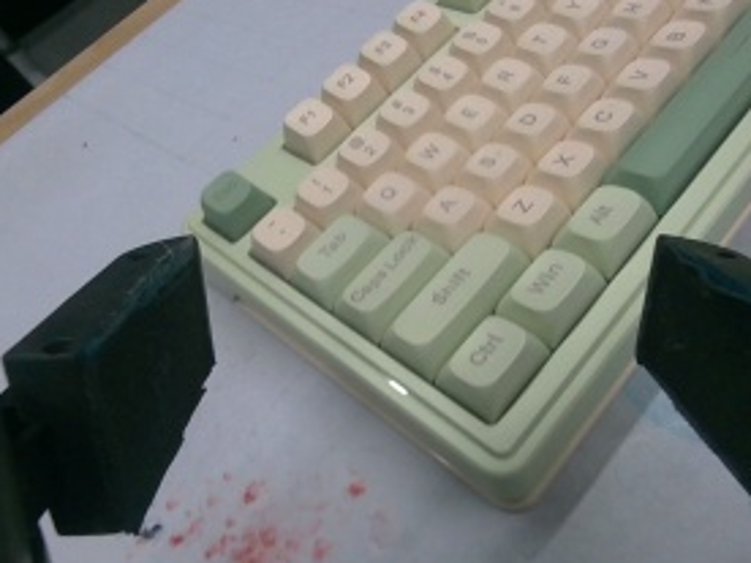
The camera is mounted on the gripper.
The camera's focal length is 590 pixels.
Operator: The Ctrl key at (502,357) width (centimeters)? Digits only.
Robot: 1.6
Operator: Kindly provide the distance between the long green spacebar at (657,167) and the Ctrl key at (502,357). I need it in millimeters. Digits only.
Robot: 66
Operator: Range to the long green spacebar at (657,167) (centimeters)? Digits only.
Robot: 15.1
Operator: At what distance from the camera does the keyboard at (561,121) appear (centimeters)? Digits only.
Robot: 17.2
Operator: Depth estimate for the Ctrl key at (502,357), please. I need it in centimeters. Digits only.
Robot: 13.4
